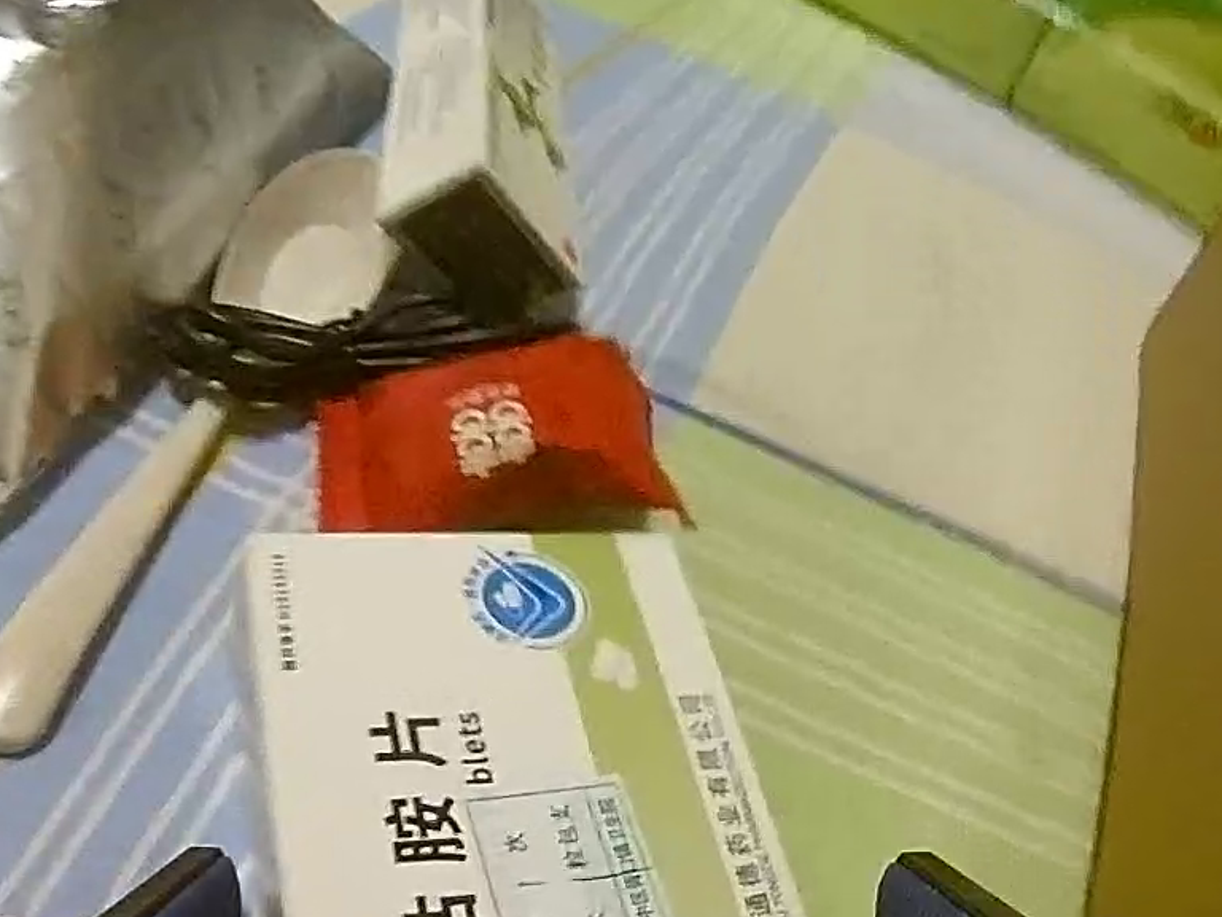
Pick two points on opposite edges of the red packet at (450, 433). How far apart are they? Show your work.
Actual size ≈ 5.9 cm
Endpoints: (319, 436), (650, 430)
Apparent size = sqrt((650 - 319)^2 + (436 - 430)^2) = 331 px
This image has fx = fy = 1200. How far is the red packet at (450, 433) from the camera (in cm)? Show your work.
Distance from the camera = focal length * actual size / apparent size = 1200 * 5.9 / 331 = 21.4 cm
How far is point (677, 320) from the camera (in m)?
0.27
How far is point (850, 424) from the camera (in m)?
0.26
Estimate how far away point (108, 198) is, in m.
0.20
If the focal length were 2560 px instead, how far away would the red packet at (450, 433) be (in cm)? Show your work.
Distance from the camera = focal length * actual size / apparent size = 2560 * 5.9 / 331 = 45.6 cm
